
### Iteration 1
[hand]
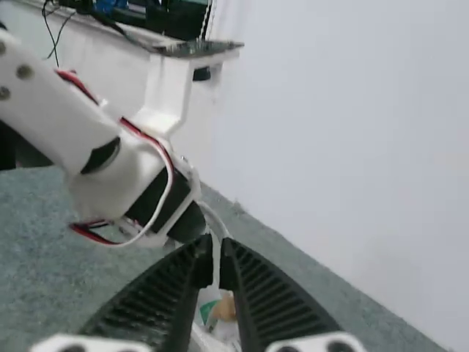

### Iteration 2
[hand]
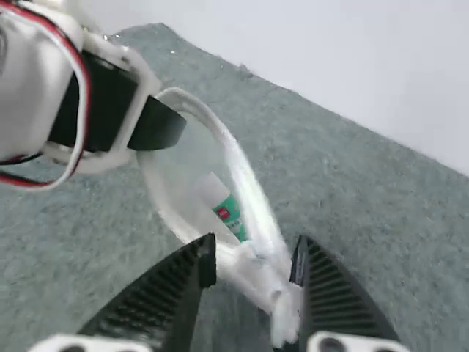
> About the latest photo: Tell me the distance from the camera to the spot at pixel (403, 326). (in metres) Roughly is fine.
0.29 metres
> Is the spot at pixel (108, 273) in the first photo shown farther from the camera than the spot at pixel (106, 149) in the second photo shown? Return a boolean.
True
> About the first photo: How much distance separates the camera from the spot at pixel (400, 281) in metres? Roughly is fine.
0.46 metres
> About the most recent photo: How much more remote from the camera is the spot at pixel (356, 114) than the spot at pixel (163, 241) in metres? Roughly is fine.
0.13 metres
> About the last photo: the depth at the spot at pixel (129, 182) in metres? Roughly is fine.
0.38 metres
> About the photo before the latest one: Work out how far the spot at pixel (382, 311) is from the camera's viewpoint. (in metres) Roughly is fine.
0.45 metres
